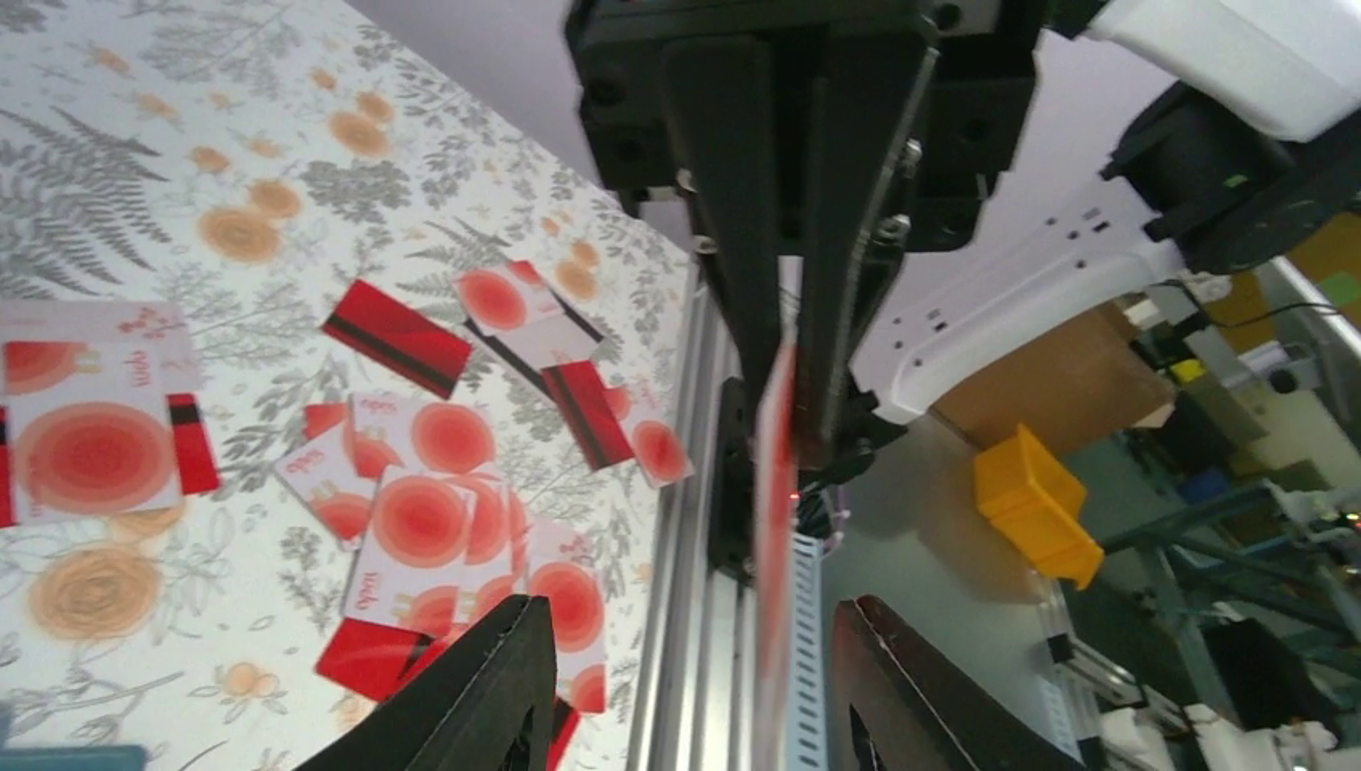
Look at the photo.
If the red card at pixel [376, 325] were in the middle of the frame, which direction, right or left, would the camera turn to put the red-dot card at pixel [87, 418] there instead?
left

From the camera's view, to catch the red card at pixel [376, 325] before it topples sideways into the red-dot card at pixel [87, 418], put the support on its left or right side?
left

